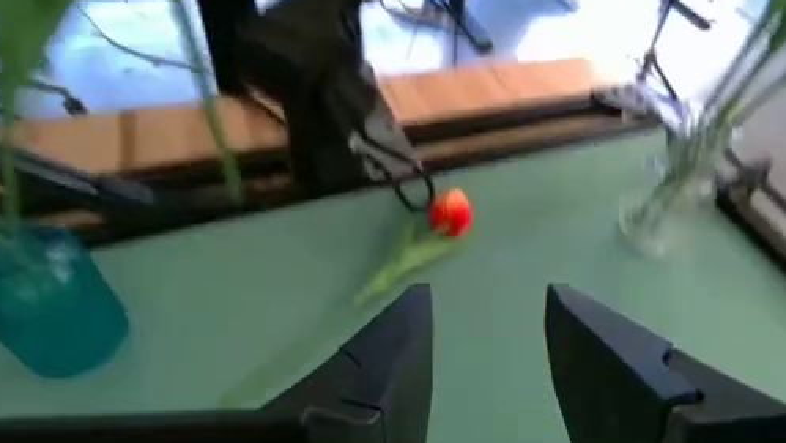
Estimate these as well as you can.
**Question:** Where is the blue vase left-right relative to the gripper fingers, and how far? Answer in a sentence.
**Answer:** That's 0.245 m left.

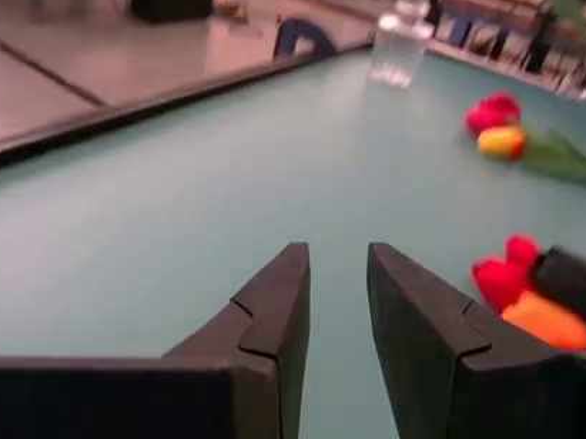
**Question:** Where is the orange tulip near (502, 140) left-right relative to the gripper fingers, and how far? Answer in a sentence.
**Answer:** That's 0.197 m right.

